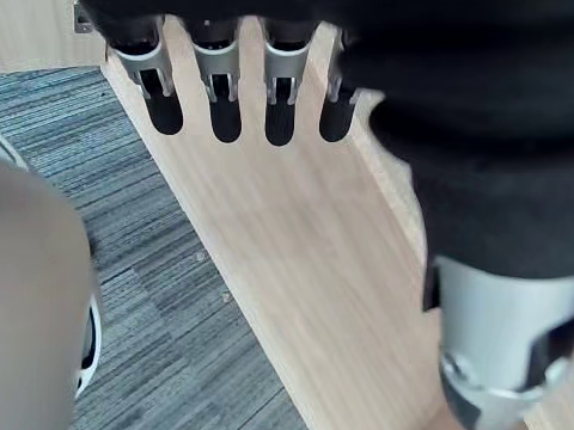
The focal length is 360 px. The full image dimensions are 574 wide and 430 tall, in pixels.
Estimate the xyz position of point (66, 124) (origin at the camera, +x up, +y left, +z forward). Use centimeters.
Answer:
(14.5, 35.3, 56.0)

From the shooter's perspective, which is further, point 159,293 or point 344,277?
point 344,277

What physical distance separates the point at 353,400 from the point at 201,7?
0.688m

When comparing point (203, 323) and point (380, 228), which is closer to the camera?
point (203, 323)

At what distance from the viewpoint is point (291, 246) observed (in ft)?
2.097

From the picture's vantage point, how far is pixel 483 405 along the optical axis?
6.6 cm

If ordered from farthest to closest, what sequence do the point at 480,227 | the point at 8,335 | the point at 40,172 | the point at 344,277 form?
the point at 344,277 > the point at 40,172 > the point at 8,335 > the point at 480,227

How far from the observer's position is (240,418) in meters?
0.609

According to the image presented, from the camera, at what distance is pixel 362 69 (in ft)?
0.167

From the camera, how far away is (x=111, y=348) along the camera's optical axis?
537 mm

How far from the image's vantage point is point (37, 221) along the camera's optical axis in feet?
0.446

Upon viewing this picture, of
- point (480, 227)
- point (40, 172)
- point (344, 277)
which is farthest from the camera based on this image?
point (344, 277)

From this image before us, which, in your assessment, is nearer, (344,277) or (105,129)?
(105,129)

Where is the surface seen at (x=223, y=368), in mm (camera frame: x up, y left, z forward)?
(-255, 107, 610)

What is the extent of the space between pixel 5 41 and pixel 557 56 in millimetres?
572

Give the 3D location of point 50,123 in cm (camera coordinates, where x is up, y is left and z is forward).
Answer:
(14.4, 37.2, 55.0)

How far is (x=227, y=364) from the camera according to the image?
615mm

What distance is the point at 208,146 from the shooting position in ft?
1.963

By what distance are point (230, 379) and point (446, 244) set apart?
63.1 centimetres

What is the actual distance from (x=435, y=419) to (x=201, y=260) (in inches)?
19.68

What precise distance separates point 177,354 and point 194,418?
0.101 metres

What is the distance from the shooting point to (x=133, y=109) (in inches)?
22.86

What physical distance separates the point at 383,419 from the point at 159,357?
400mm
